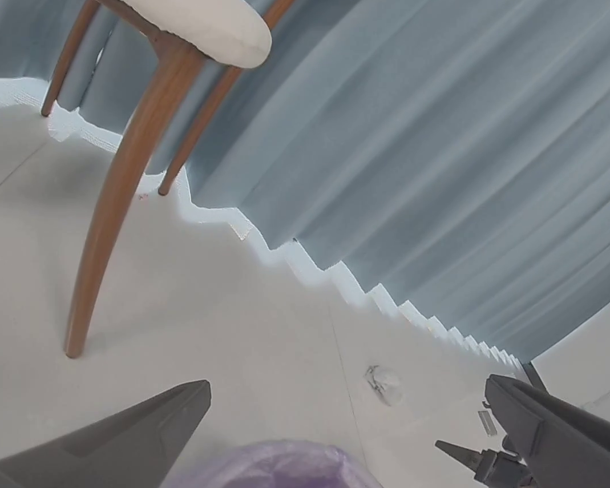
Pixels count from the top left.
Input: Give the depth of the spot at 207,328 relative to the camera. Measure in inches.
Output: About 21.0 inches from the camera.
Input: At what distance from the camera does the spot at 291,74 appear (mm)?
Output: Around 514 millimetres.
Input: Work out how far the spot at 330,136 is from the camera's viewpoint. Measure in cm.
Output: Roughly 64.6 centimetres from the viewpoint.
